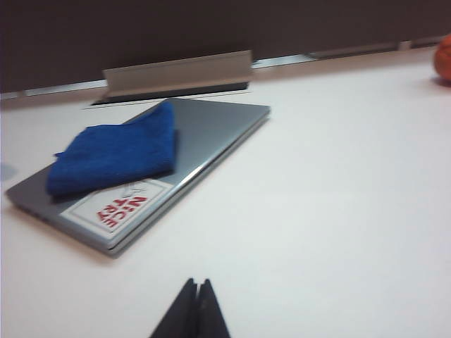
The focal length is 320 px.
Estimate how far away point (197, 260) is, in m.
0.288
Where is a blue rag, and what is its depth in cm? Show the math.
Pixel: (108, 155)
Endpoints: (50, 171), (173, 134)
Span in the image = √((173 − 50)² + (171 − 134)²) = 128 px
Actual span ≈ 15.3 cm
Distance from the camera = focal length × actual span ÷ span in the image = 320 × 15.3 ÷ 128 = 38.2 cm
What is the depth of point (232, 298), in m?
0.250
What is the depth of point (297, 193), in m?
0.343
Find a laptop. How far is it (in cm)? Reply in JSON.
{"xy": [106, 218], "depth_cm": 33.5}
